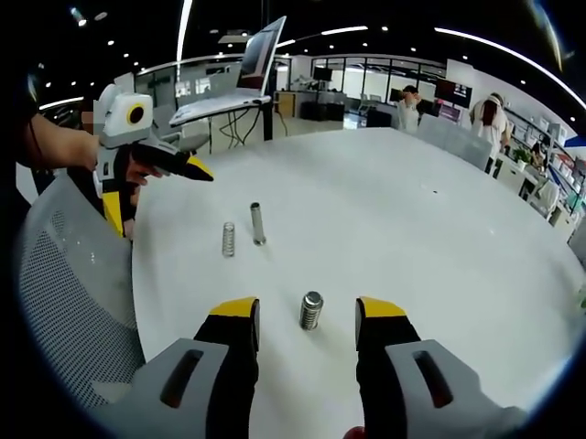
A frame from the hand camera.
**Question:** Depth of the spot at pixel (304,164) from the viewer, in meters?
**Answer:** 0.452 m.

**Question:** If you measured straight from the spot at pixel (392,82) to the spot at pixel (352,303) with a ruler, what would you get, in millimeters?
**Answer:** 6229 mm.

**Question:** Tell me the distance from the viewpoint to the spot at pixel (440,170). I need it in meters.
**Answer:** 0.520 m.

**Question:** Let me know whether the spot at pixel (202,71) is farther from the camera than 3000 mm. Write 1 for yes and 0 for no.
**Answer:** 1

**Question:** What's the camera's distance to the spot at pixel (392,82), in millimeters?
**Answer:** 4222 mm.

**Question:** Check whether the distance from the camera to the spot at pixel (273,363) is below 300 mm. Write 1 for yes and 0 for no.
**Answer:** 1

